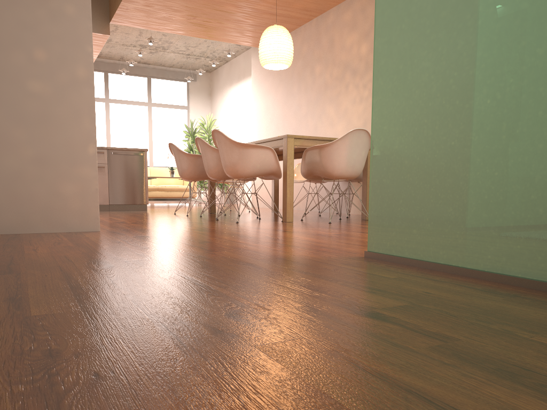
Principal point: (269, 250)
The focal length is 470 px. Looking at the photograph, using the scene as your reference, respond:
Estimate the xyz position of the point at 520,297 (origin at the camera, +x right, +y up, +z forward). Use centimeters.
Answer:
(68, -13, 129)

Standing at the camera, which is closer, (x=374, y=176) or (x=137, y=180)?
(x=374, y=176)

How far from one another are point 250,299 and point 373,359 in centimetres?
50

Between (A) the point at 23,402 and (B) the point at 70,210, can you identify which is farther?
(B) the point at 70,210

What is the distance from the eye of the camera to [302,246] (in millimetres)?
2478

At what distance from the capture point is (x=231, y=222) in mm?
4337

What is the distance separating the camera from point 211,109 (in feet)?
41.0

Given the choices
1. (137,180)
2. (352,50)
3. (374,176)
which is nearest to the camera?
(374,176)

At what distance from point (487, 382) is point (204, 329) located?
21.0 inches

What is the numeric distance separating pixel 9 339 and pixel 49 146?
2582 mm

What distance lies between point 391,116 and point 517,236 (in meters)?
0.72

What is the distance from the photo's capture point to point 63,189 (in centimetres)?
320

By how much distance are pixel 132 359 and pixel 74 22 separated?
3.07m

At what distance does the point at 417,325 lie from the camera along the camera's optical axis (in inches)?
39.6

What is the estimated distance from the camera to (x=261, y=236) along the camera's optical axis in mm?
3037

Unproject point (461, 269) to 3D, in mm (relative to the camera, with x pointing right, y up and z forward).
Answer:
(658, -66, 1623)

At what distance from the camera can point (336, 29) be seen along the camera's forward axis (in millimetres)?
6398

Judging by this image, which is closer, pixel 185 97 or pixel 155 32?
pixel 155 32

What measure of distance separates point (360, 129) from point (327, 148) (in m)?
0.33

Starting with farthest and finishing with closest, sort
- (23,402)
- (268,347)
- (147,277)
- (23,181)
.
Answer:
(23,181) > (147,277) > (268,347) > (23,402)

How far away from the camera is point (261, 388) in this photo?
680 millimetres

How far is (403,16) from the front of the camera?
181cm

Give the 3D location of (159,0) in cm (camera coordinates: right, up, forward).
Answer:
(-145, 331, 623)
